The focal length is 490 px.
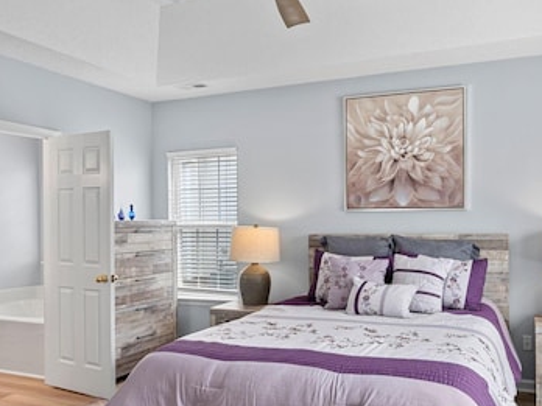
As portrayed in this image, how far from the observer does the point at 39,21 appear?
3.55 metres

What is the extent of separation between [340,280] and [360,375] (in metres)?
1.54

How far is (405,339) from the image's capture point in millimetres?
2463

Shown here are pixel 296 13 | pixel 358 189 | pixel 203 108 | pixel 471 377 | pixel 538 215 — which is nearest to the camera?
pixel 471 377

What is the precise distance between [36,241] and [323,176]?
371 cm

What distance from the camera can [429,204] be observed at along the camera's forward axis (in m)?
3.93

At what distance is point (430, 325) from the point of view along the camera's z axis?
2.73m

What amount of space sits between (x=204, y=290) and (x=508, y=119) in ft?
10.8

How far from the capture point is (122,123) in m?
5.09

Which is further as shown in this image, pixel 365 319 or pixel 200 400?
pixel 365 319

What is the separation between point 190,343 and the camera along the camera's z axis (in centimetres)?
257

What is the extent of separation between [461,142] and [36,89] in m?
3.40

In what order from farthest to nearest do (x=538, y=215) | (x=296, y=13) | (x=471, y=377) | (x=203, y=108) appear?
(x=203, y=108) > (x=538, y=215) > (x=296, y=13) > (x=471, y=377)

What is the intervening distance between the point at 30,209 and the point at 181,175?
2.06m

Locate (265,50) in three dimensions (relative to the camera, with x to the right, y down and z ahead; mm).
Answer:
(-27, -1232, 4085)

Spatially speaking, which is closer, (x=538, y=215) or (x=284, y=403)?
(x=284, y=403)

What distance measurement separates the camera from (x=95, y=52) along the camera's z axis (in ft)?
13.0

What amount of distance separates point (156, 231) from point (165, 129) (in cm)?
120

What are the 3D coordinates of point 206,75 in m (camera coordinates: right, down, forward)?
(-0.54, -1.10, 4.42)

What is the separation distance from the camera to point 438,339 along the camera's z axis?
2.44 metres

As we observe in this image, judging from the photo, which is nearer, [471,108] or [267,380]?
[267,380]

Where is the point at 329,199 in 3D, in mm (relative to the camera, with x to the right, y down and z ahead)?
(535, -26, 4409)

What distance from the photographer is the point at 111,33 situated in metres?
3.99
